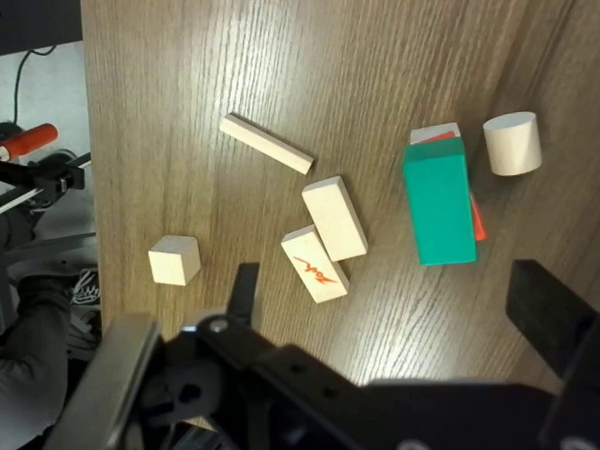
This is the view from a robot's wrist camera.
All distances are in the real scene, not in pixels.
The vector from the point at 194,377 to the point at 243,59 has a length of 9.9 in.
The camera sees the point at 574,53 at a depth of 10.5 in.
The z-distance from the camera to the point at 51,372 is 36.8 in.
